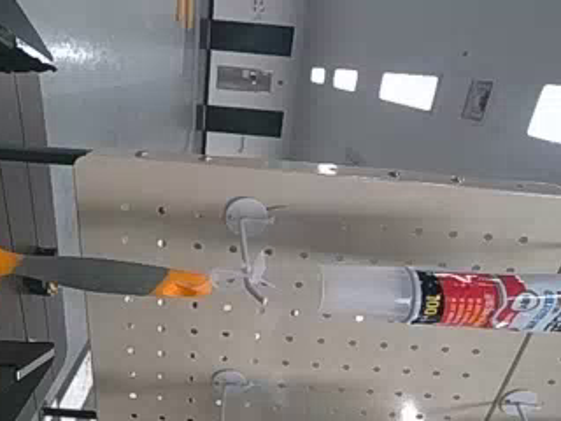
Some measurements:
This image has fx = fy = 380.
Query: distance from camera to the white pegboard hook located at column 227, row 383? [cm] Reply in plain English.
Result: Depth: 36.7 cm.
